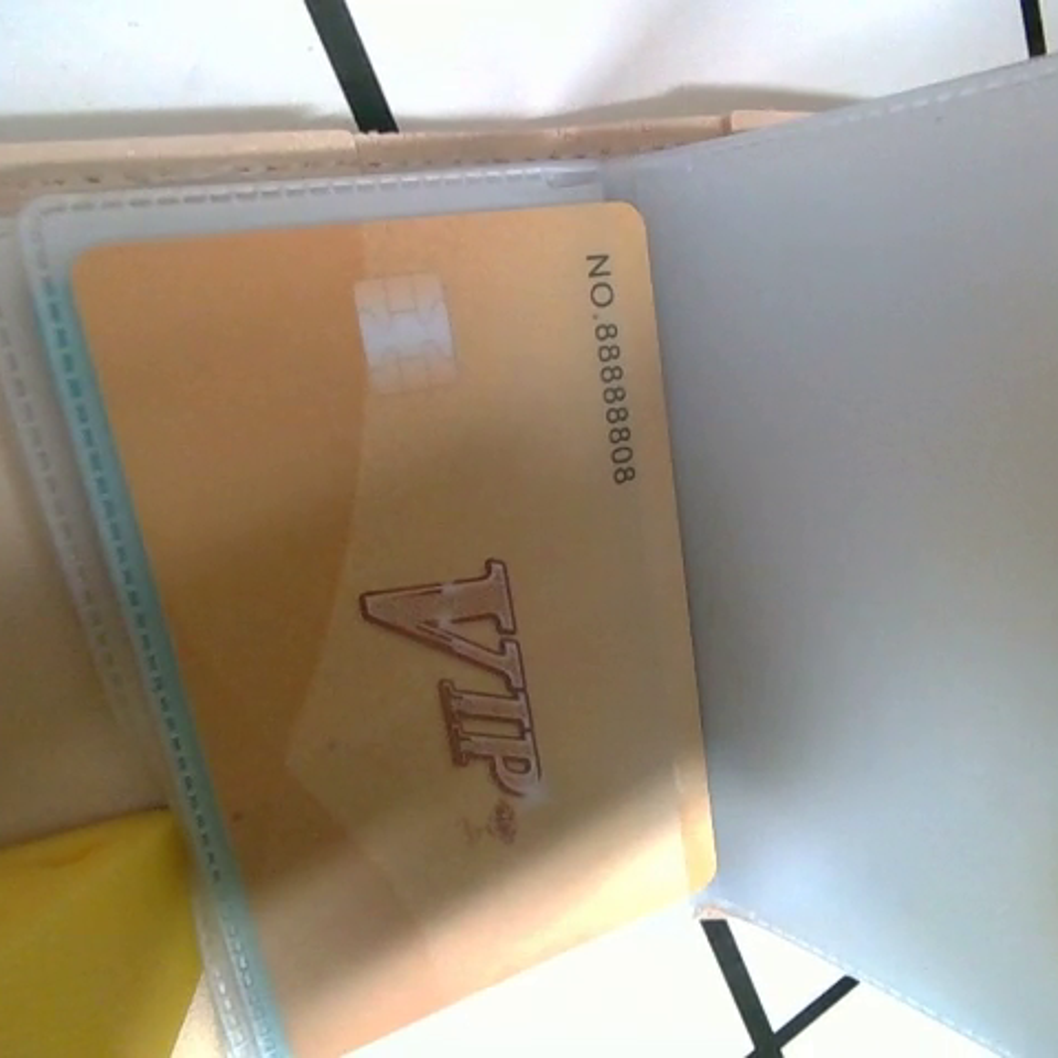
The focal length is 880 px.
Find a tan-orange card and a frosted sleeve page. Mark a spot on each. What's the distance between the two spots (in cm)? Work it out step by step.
Tan-orange card: pixel (397, 640), depth ≈ 8.8 cm
Frosted sleeve page: pixel (946, 554), depth ≈ 7.5 cm
Difference across the image ≈ 5.2 cm
Depth difference = 8.8 - 7.5 = 1.3 cm
Straight-line distance = √(difference across the image² + depth difference²) = √(5.2² + 1.3²) = 5.4 cm
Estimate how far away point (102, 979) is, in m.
0.076
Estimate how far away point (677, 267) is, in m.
0.091
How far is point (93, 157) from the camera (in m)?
0.079
